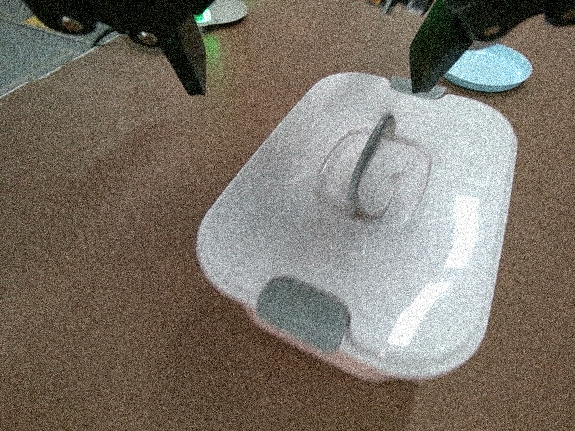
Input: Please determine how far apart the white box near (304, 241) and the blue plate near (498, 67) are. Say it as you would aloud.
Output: sixty-eight centimetres
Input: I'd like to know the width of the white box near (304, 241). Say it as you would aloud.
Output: twenty-four centimetres
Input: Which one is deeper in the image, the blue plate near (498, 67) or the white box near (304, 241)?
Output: the blue plate
